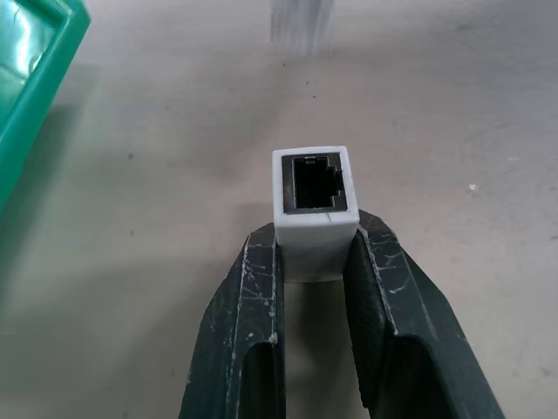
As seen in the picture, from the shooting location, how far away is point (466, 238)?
0.331 ft

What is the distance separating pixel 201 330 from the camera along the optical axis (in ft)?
0.207

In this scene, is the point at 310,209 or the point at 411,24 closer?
the point at 310,209

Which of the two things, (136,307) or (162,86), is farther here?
(162,86)

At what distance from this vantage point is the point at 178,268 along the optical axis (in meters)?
0.102

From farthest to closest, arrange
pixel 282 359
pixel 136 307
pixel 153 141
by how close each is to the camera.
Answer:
pixel 153 141 > pixel 136 307 > pixel 282 359

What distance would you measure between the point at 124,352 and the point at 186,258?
30 mm

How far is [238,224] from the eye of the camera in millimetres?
108

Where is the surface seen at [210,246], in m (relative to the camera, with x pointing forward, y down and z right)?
(0.105, 0.011, -0.021)

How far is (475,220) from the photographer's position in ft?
0.342

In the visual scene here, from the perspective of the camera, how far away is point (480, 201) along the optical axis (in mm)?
107

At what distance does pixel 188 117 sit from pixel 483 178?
0.110 meters

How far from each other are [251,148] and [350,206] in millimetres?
60

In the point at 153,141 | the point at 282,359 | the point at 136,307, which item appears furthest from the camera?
the point at 153,141

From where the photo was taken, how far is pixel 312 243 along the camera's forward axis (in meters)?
0.081

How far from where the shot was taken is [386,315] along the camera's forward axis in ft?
0.200

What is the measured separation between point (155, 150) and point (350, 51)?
9.5 centimetres

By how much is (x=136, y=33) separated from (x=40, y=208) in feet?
0.344

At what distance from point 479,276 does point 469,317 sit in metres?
0.013

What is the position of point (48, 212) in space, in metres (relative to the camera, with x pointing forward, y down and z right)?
(0.117, 0.001, -0.079)

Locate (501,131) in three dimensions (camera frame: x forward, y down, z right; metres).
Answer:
(0.120, -0.028, 0.079)

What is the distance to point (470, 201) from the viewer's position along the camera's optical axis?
0.353 feet

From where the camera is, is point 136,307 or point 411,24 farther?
point 411,24
